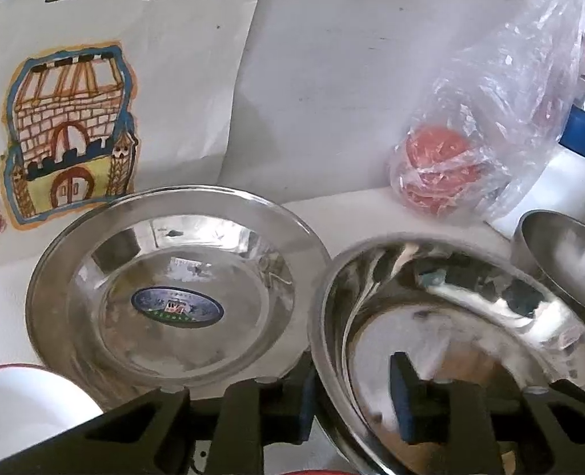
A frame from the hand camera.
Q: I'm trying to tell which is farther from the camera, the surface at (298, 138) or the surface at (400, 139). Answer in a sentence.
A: The surface at (400, 139) is more distant.
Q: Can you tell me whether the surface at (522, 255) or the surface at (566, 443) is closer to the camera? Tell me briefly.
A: The surface at (566, 443), it seems.
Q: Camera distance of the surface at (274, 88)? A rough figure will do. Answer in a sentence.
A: I'd say 26 centimetres.
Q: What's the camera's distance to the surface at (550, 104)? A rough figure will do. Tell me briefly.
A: Somewhere near 25 centimetres.
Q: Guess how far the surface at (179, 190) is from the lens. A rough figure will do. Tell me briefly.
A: Around 26 centimetres.
